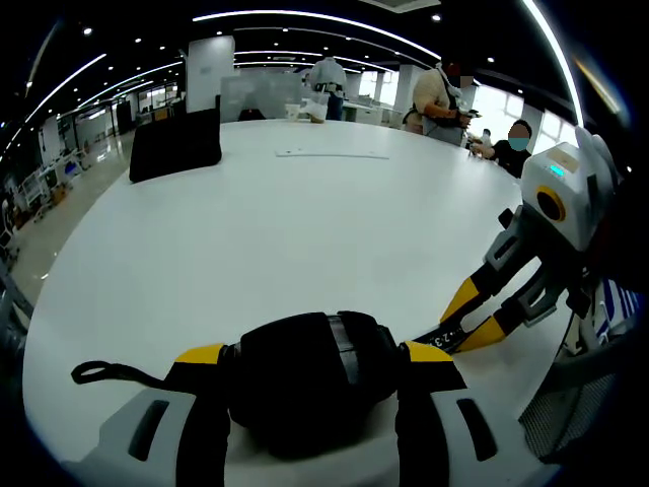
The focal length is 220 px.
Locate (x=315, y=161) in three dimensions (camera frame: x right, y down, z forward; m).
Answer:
(-0.007, -0.182, 0.443)

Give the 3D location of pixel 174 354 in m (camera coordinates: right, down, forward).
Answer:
(-0.113, 0.086, 0.124)

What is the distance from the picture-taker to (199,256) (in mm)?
206

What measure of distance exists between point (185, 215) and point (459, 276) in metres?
0.373

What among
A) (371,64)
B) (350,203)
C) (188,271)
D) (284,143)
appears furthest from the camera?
(371,64)

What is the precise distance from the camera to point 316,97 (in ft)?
2.535

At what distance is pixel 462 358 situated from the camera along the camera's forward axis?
0.142 m

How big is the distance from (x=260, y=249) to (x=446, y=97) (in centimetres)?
158.1

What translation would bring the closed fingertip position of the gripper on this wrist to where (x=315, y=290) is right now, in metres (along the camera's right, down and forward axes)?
(-0.007, -0.017, 0.077)

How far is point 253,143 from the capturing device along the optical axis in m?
0.530

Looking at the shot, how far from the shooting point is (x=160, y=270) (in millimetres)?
183

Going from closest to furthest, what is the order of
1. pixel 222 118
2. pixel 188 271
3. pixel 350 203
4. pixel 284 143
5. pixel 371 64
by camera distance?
1. pixel 188 271
2. pixel 350 203
3. pixel 284 143
4. pixel 222 118
5. pixel 371 64

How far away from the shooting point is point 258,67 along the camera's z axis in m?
4.381

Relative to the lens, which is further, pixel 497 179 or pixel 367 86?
pixel 367 86

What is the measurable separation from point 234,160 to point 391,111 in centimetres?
585.1

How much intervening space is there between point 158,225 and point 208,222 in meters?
0.081

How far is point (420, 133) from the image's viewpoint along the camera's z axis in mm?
1257

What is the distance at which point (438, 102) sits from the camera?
3.435 feet

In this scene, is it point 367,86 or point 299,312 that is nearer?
point 299,312

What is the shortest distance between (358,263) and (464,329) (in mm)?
136

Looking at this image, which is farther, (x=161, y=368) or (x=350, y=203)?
(x=350, y=203)

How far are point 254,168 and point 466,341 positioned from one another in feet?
1.393

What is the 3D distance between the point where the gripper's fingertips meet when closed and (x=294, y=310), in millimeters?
63

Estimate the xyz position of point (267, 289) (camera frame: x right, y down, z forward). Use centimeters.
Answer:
(-4.7, 4.0, 18.7)

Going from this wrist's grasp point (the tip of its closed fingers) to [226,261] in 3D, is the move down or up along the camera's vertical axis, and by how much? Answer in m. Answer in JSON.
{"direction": "up", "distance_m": 0.042}

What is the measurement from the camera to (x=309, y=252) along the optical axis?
9.05 inches

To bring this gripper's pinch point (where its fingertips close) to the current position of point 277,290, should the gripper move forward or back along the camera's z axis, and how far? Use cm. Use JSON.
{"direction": "forward", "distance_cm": 7.3}
